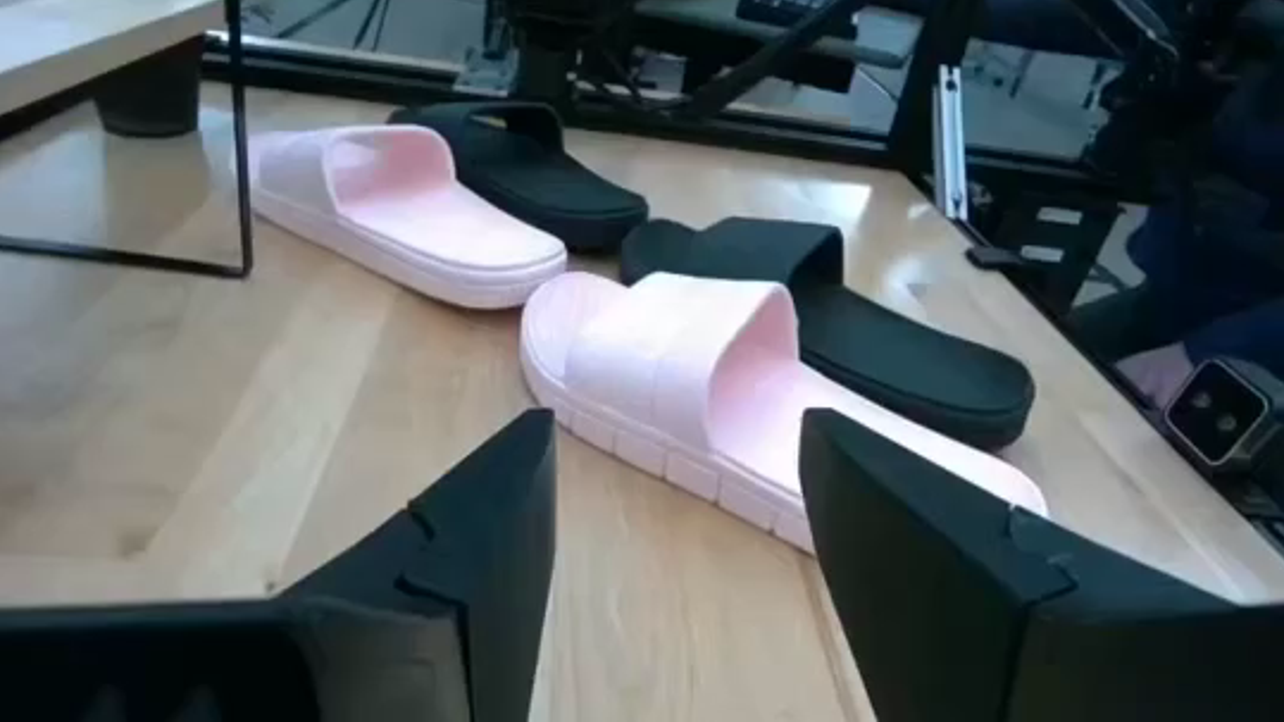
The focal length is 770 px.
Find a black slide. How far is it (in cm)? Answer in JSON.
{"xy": [923, 372], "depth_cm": 38.4}
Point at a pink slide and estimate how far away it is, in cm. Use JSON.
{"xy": [356, 187], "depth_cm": 46.7}
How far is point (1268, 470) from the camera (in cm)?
36.9
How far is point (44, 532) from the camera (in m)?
0.258
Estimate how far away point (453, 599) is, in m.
0.058
